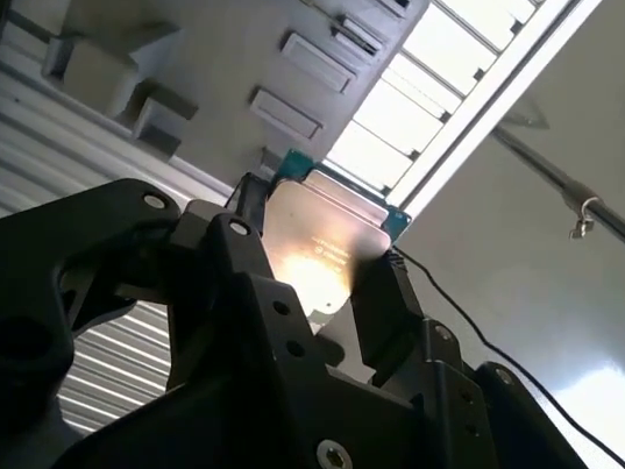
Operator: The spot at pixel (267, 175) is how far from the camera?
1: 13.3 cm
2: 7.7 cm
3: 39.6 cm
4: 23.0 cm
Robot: 3
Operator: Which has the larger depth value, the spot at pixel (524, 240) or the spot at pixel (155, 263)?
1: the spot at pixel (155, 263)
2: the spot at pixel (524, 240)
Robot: 2
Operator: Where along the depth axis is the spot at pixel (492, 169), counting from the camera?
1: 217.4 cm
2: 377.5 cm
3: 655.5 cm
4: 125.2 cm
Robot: 4
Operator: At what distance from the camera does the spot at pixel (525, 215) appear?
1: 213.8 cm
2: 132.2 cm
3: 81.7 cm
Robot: 2
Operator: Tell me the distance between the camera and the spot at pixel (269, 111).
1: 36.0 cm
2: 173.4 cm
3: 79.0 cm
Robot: 1
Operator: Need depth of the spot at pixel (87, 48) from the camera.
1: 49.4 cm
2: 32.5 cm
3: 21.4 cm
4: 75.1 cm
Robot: 3
